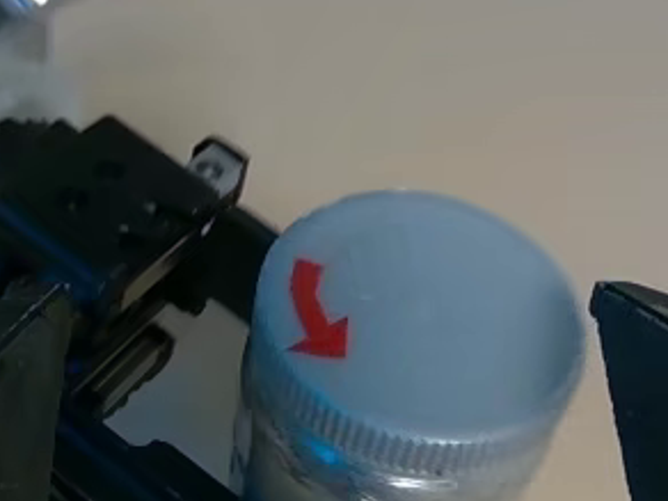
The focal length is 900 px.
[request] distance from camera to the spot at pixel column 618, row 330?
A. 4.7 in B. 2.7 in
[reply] A.
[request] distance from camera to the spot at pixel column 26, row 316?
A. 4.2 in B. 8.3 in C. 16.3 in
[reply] A.
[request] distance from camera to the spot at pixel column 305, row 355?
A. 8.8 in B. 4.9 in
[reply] B.
